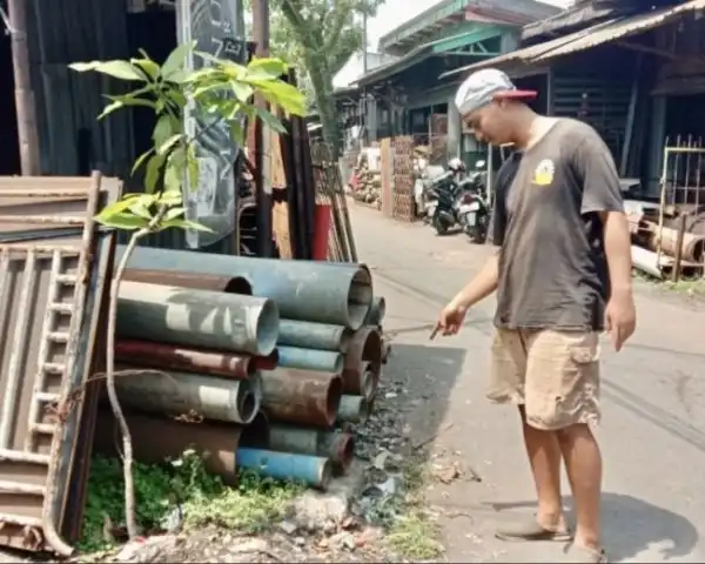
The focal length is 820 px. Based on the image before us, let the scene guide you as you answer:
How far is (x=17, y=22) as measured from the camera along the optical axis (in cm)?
437

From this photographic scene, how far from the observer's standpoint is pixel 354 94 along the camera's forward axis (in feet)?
102

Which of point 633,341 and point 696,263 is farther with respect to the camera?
point 696,263

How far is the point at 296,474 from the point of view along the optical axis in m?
3.77

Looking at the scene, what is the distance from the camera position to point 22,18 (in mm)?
4410

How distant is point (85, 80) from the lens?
647 centimetres

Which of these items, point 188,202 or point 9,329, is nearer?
point 9,329

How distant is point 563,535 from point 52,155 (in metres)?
4.59

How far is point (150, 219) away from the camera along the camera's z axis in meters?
3.40

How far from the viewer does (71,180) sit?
3.87 m

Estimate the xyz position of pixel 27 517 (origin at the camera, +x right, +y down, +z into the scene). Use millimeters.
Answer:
(-1268, 920, 3186)

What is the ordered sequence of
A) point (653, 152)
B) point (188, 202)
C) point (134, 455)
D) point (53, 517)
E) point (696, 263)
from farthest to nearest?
1. point (653, 152)
2. point (696, 263)
3. point (188, 202)
4. point (134, 455)
5. point (53, 517)

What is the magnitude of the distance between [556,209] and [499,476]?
177cm

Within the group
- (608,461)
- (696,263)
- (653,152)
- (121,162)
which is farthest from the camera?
(653,152)

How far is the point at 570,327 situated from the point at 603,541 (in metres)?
1.07

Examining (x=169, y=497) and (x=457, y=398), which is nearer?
(x=169, y=497)

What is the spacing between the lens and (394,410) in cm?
532

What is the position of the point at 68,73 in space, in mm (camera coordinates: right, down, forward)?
(-2170, -1595, 6242)

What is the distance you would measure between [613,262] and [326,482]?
1677mm

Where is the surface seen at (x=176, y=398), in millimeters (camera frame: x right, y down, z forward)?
(-795, 529, 3693)

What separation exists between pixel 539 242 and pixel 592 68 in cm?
1069

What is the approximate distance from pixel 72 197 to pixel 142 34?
389 cm

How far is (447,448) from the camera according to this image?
15.5 ft
